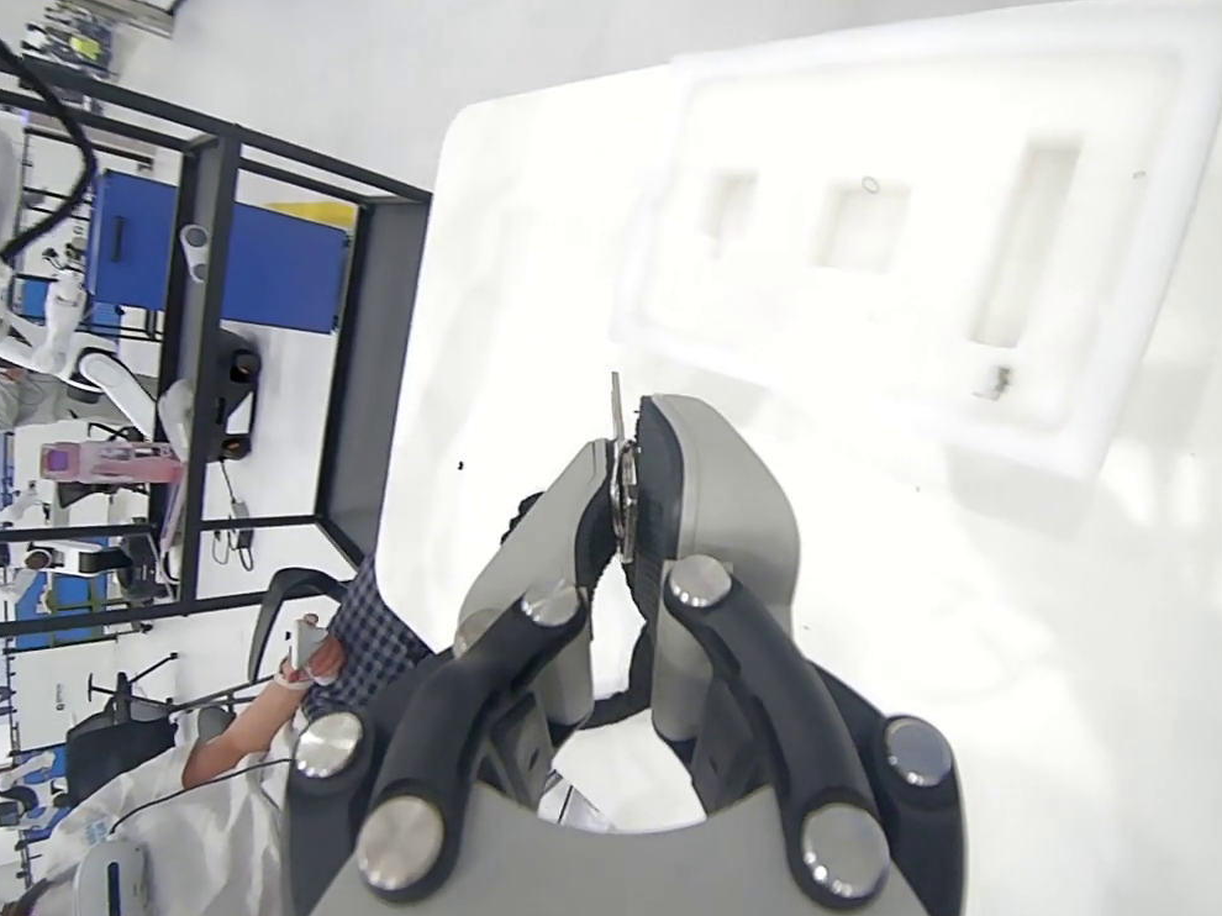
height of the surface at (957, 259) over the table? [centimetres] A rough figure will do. around 3 centimeters
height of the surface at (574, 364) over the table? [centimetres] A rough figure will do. around 0 centimeters
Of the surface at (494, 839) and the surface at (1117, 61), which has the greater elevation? the surface at (494, 839)
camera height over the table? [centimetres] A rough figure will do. around 35 centimeters
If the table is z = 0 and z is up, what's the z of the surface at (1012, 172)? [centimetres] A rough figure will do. around 3 centimeters
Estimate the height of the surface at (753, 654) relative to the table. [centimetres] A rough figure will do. around 28 centimeters
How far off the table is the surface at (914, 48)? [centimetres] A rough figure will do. around 3 centimeters
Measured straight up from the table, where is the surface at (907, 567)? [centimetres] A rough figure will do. around 0 centimeters
